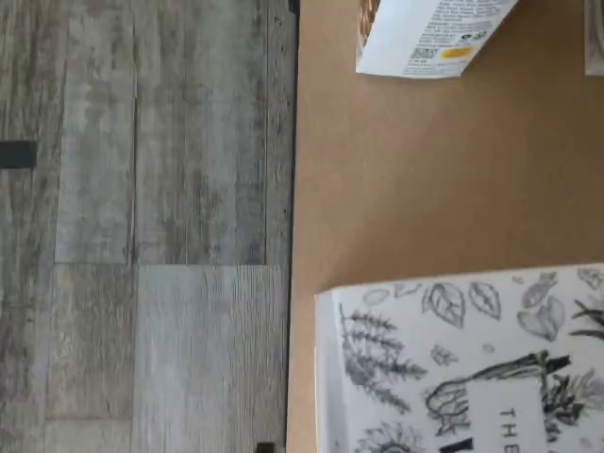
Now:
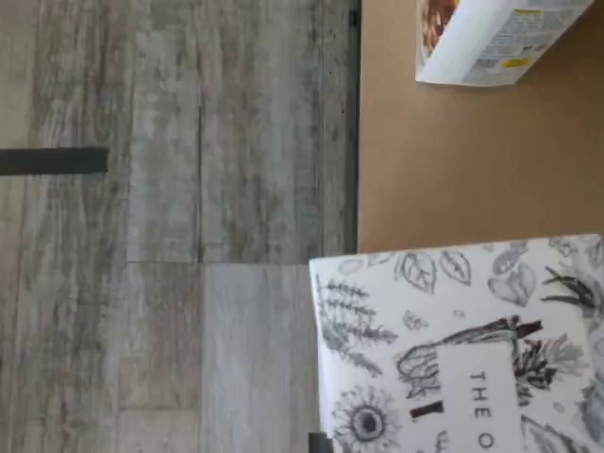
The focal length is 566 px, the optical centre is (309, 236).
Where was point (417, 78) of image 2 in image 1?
[357, 69]
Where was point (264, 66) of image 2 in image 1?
[205, 55]
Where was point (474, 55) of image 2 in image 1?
[411, 44]
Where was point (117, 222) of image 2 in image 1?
[45, 220]
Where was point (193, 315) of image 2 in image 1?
[127, 320]
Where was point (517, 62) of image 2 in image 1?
[458, 52]
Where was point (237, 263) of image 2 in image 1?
[174, 264]
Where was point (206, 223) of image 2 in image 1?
[141, 221]
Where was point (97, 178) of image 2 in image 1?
[25, 174]
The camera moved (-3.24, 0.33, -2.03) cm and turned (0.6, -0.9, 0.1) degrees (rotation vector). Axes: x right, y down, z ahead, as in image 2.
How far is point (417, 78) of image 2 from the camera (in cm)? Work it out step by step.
In image 1: (357, 69)
Lens distortion: small
Corrected for the turn = (357, 69) rotated by (-0.6, 0.9, -0.1) degrees = (366, 75)
Shift in x = 366 - 417 = -51 px
Pixels from centre = 366 - 309 = 57 px
Depth = (focal length * move right - pixels from centre * move ahead) / shift = (566 * (-3.24) - 57 * (-2.03)) / (-51) = (-1833.84 - (-115.71)) / (-51) = -1718.13 / (-51) = 33.7 cm
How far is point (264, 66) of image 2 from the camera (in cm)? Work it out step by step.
In image 1: (205, 55)
Lens distortion: small
Corrected for the turn = (205, 55) rotated by (-0.6, 0.9, -0.1) degrees = (214, 62)
Shift in x = 214 - 264 = -50 px
Pixels from centre = 214 - 309 = -95 px
Depth = (focal length * move right - pixels from centre * move ahead) / shift = (566 * (-3.24) - (-95) * (-2.03)) / (-50) = (-1833.84 - 192.85) / (-50) = -2026.69 / (-50) = 40.5 cm
